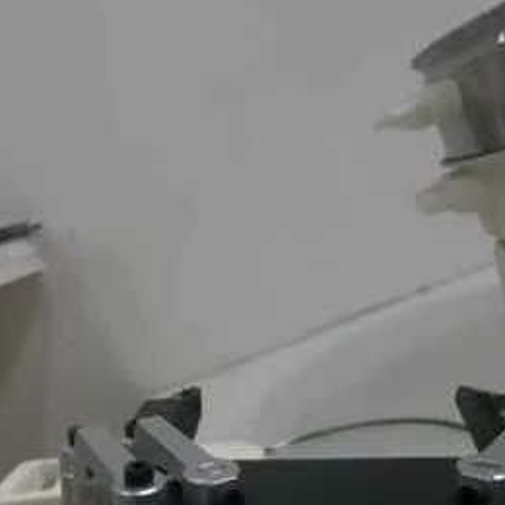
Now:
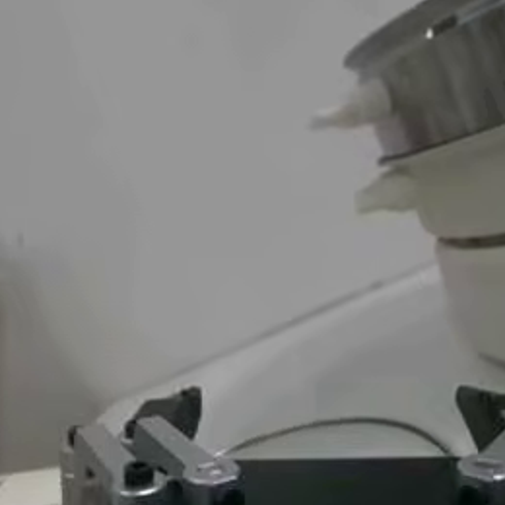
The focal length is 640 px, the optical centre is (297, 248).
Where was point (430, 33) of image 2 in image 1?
[502, 38]
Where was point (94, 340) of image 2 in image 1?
[139, 333]
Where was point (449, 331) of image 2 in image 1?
[502, 336]
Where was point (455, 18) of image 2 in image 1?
out of view
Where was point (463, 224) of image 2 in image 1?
out of view
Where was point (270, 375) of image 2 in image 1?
[316, 374]
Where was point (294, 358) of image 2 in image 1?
[340, 358]
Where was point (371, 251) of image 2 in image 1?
[418, 254]
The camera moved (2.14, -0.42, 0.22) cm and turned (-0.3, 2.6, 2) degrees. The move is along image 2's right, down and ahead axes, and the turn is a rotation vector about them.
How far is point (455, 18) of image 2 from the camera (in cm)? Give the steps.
Match in image 1: out of view, so can't triangulate
Depth: about 32.2 cm
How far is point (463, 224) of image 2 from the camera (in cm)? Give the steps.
Match in image 1: out of view, so can't triangulate
Depth: about 37.9 cm
